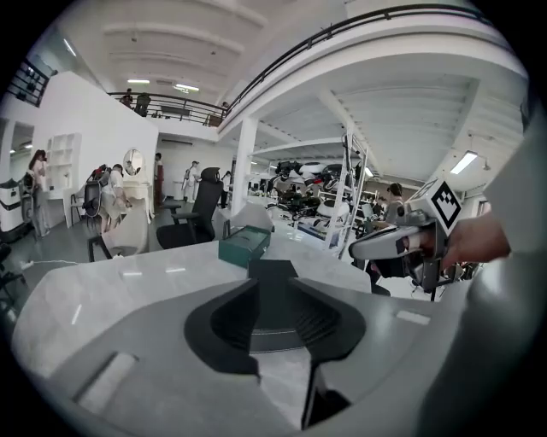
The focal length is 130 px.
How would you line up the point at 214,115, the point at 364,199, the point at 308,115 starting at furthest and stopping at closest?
1. the point at 364,199
2. the point at 214,115
3. the point at 308,115

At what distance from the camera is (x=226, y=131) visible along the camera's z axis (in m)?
3.272

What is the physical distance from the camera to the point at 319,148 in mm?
1358

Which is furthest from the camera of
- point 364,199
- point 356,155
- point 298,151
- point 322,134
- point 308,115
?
point 364,199

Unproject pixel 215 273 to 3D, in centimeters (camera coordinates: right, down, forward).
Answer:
(-19.2, 19.9, 39.5)

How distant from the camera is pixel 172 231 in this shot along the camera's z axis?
1200 millimetres

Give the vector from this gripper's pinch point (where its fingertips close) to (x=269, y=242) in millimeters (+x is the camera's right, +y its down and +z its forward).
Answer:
(-24, 95, 568)

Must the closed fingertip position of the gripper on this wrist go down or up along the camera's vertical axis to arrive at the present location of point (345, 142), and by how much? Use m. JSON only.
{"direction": "up", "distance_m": 0.693}

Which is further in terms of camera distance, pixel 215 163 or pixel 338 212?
pixel 215 163

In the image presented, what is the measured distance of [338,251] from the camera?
155.5 centimetres

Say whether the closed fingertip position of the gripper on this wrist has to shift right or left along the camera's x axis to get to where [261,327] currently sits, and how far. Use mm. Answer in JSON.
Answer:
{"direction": "left", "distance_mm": 25}

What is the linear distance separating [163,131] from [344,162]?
4948 mm

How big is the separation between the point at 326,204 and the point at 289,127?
9.224 feet

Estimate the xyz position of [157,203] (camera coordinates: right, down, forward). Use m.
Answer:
(-3.827, -0.386, 3.458)

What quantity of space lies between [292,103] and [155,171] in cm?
437.2

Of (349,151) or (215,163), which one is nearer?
(349,151)

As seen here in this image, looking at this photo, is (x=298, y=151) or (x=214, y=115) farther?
(x=214, y=115)

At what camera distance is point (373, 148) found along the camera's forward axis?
278.3 cm

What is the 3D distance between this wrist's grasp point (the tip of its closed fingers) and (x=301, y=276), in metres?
0.398

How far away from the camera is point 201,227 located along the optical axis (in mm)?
1372

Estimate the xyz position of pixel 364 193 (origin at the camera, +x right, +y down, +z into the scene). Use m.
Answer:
(3.843, -0.916, 4.701)

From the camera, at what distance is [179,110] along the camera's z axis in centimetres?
310.8

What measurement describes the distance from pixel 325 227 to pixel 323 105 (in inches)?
86.55

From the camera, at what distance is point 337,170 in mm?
1169

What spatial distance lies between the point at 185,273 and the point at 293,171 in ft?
4.581

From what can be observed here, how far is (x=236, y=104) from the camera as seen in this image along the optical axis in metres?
3.252

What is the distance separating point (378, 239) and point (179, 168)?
568.1 centimetres
